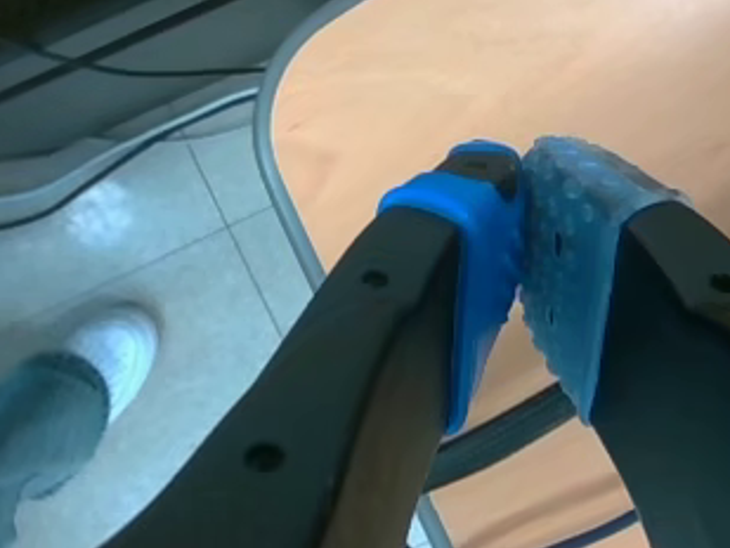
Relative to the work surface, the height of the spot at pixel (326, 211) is 0 millimeters.
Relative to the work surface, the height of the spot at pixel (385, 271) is 285 millimeters.
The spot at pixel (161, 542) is 319 millimeters above the work surface.
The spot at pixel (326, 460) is 311 millimeters above the work surface.
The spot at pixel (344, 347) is 298 millimeters above the work surface.
